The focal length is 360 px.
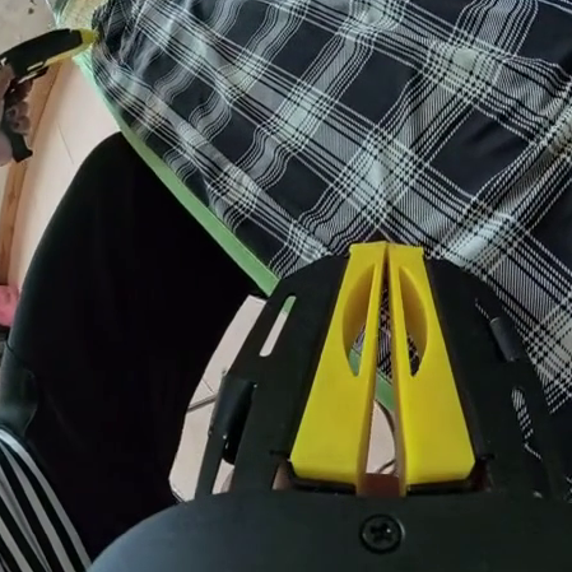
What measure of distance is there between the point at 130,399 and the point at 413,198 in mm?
281

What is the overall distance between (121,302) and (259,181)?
176 mm

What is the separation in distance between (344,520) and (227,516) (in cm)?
1.9

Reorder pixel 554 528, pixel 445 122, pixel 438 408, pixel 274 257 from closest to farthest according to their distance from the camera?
1. pixel 554 528
2. pixel 438 408
3. pixel 445 122
4. pixel 274 257

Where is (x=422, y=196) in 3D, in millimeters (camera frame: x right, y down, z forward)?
(69, -46, 169)

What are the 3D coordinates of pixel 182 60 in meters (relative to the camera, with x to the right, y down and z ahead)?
(-0.096, -0.180, 0.260)

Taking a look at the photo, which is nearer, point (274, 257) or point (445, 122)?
point (445, 122)

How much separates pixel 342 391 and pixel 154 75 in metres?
0.318

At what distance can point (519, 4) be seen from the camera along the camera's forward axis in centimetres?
13.0

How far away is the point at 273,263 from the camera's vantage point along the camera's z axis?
212 millimetres

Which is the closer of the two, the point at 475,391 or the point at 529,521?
the point at 529,521

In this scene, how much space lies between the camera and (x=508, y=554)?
3.7 centimetres

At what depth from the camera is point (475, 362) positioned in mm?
71

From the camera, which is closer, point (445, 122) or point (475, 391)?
point (475, 391)

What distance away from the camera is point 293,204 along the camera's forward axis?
0.665ft

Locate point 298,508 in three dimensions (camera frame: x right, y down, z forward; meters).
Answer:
(0.000, 0.035, 0.051)

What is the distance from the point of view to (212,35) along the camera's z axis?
24.0cm

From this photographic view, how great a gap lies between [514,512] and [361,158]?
0.572ft

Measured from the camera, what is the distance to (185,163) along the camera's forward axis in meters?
0.251

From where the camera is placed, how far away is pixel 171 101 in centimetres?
26.4

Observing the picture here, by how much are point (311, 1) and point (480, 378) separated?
240 millimetres

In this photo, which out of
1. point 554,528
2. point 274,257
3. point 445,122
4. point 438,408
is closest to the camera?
point 554,528

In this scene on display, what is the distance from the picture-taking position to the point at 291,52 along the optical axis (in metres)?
0.199
